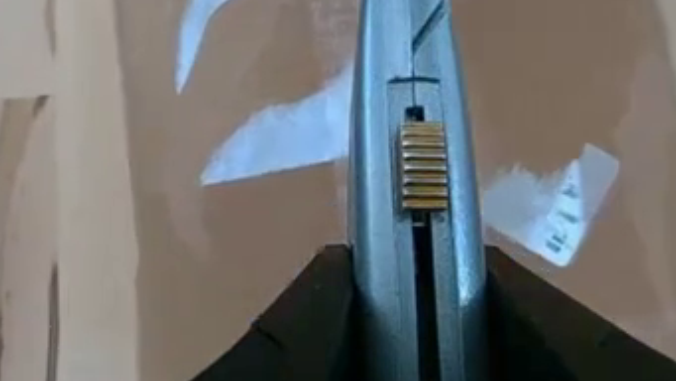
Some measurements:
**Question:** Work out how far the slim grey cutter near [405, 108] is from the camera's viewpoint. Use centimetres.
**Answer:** 9.2 centimetres.

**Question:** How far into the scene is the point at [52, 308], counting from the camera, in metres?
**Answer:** 0.350 metres.

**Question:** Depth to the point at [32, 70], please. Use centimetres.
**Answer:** 36.6 centimetres.

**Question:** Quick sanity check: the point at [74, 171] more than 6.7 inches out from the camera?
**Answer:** Yes.

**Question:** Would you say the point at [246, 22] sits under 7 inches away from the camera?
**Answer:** No.

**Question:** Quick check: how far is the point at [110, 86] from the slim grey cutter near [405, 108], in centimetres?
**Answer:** 30.3 centimetres.

